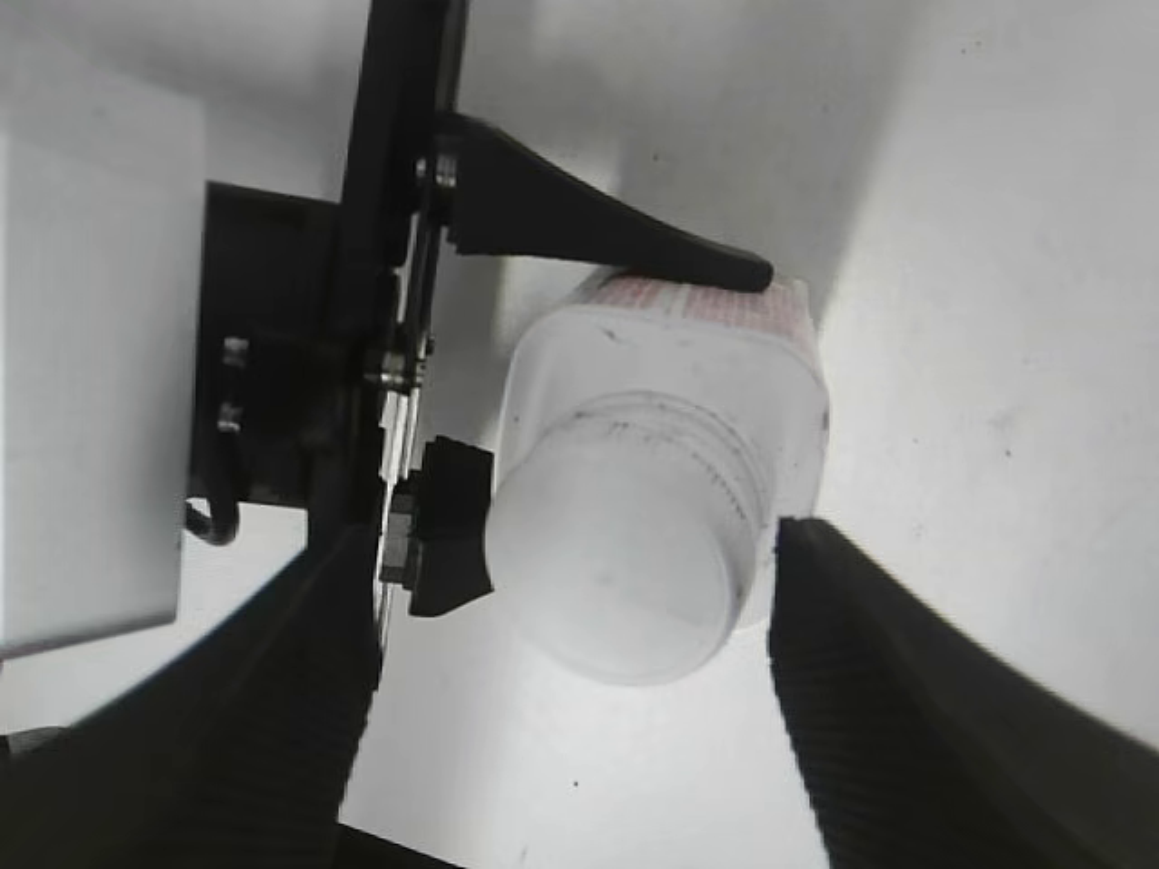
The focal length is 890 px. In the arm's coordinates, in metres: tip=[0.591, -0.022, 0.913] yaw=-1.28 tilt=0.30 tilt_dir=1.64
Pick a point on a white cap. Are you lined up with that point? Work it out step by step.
White cap: at (625, 525)
Going straight down, the gripper lands at: (586, 567)
Offset right in the picture ≈ 0.005 m
Offset up in the picture ≈ 0.007 m
Picture right, in the arm's axes = (cos(yaw), sin(yaw)) = (cos(-1.28), sin(-1.28)) = (0.287, -0.958)
Picture up, in the arm's axes = (-sin(yaw), cos(yaw)) = (0.958, 0.287)
Move = offset right · picture right + offset up · picture up = 0.005 · (0.287, -0.958) + 0.007 · (0.958, 0.287) = (0.008, -0.003) m
Goal = tip + move = (0.591, -0.022) + (0.008, -0.003) = (0.599, -0.025) m
Length of the move = √(0.008² + (-0.003)²) = 0.009 m
Lined up (within 0.02 m)? 0.009 < 0.02, so yes
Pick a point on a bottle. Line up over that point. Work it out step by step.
Bottle: at (665, 415)
Going straight down, the gripper lands at: (586, 567)
Offset right in the picture ≈ 0.008 m
Offset up in the picture ≈ 0.019 m
Picture right, in the arm's axes = (cos(yaw), sin(yaw)) = (cos(-1.28), sin(-1.28)) = (0.287, -0.958)
Picture up, in the arm's axes = (-sin(yaw), cos(yaw)) = (0.958, 0.287)
Move = offset right · picture right + offset up · picture up = 0.008 · (0.287, -0.958) + 0.019 · (0.958, 0.287) = (0.020, -0.002) m
Goal = tip + move = (0.591, -0.022) + (0.020, -0.002) = (0.611, -0.024) m
Length of the move = √(0.020² + (-0.002)²) = 0.02010 m
Lined up before moving (within 0.02 m)? 0.02010 ≥ 0.02, so no
